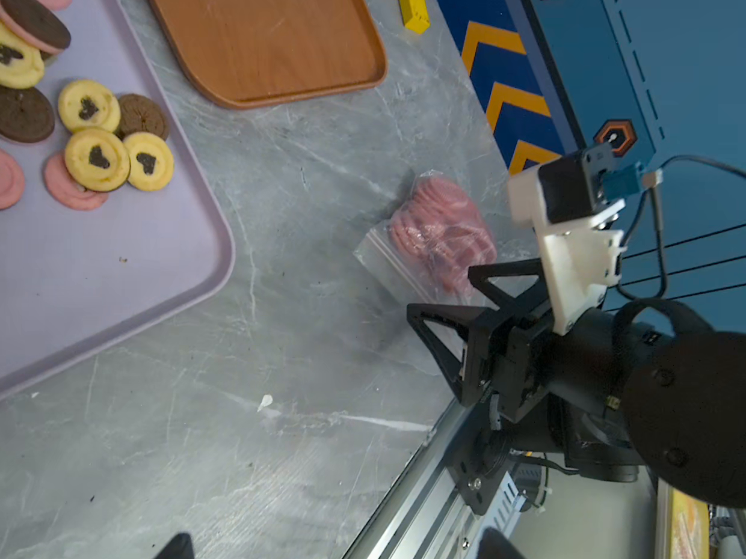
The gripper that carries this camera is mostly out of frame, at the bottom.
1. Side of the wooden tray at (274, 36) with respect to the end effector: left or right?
left
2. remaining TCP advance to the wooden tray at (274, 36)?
33.0 cm
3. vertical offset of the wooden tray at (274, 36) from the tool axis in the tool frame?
up: 13.5 cm
